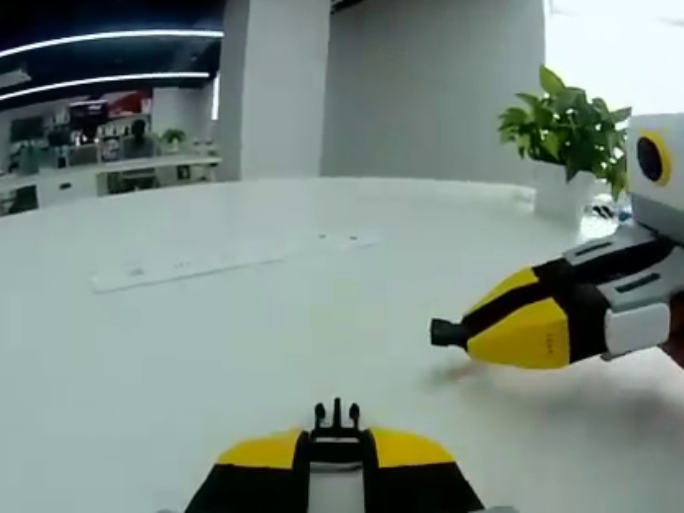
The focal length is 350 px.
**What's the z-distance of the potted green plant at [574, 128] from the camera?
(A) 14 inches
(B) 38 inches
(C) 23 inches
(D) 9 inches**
(C) 23 inches

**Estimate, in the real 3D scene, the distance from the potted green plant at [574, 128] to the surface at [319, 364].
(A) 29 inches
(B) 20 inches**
(A) 29 inches

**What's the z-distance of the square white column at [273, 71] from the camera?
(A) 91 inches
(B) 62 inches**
(A) 91 inches

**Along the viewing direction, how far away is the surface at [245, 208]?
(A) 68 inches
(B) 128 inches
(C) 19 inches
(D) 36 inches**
(C) 19 inches

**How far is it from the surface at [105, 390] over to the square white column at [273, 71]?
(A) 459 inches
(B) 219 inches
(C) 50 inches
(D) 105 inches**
(D) 105 inches

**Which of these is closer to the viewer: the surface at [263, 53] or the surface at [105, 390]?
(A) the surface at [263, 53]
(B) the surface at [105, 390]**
(B) the surface at [105, 390]

